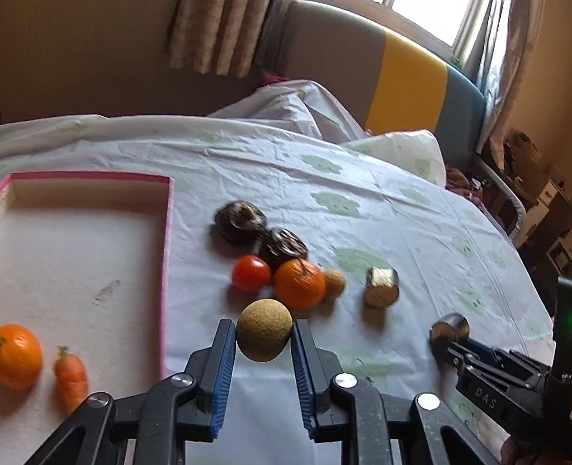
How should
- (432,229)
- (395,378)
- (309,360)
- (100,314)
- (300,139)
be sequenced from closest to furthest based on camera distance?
(309,360), (100,314), (395,378), (432,229), (300,139)

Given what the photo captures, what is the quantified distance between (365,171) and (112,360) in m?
0.438

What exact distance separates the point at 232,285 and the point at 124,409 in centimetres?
15.4

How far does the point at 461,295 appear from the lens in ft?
0.987

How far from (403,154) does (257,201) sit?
0.502m

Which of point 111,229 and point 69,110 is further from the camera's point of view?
point 69,110

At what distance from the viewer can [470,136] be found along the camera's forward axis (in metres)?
1.182

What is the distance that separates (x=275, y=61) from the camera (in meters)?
0.937

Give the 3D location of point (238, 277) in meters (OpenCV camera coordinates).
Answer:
(-0.035, 0.033, 0.203)

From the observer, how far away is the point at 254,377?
163mm

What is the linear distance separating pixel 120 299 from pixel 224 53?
953 mm

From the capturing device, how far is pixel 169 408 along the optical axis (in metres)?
0.059

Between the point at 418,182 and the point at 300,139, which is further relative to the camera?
the point at 418,182

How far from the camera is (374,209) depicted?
0.372 m

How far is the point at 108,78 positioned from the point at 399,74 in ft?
4.057

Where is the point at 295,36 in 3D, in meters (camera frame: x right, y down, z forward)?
(0.051, -0.697, 0.809)

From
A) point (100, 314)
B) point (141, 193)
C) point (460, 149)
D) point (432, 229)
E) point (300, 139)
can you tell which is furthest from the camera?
point (460, 149)

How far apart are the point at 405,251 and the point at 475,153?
136.9cm

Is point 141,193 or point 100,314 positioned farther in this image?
point 141,193

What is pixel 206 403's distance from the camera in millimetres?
66

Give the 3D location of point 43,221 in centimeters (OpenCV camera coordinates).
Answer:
(-22.0, -1.5, 18.3)

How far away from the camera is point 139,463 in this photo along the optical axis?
3.9 centimetres

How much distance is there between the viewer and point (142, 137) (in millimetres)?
325
